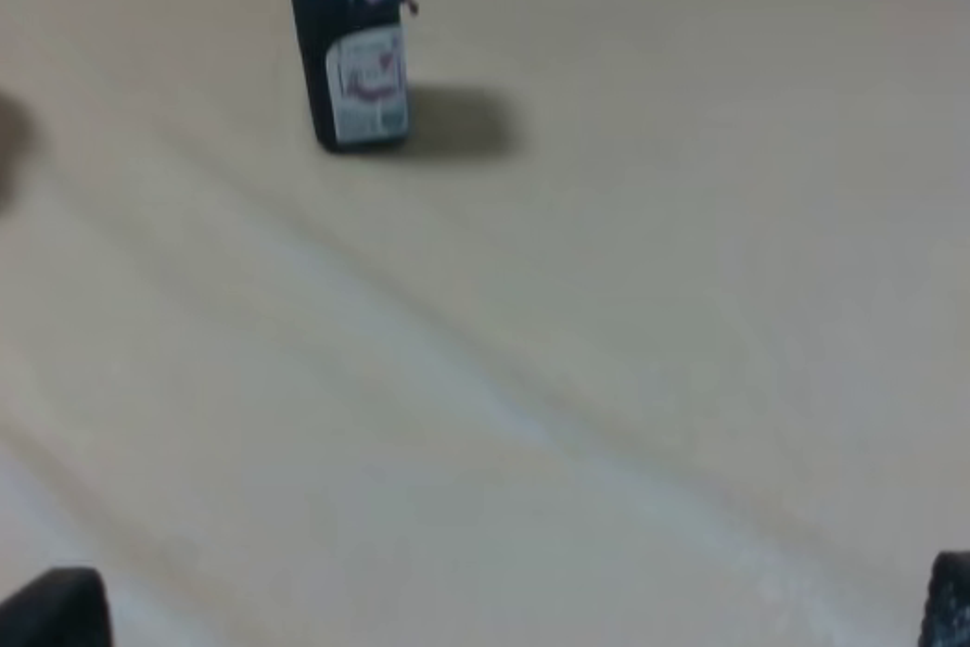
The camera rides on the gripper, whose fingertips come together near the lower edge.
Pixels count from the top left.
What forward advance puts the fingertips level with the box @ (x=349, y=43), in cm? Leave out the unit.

36.5

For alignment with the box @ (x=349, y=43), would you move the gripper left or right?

left

